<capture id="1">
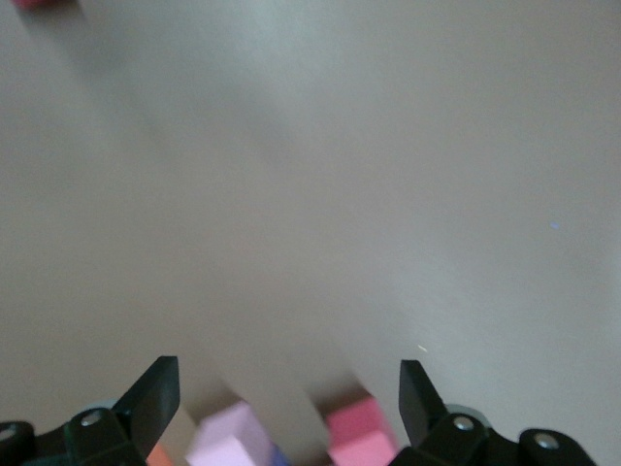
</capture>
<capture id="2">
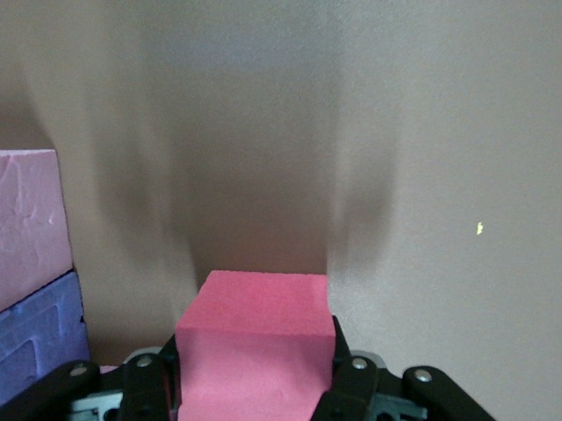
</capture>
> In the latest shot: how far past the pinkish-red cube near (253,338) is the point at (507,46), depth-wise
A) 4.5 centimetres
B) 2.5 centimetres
B)
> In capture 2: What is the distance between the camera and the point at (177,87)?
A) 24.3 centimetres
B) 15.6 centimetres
B)
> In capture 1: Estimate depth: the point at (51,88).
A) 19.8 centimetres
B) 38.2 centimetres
B)
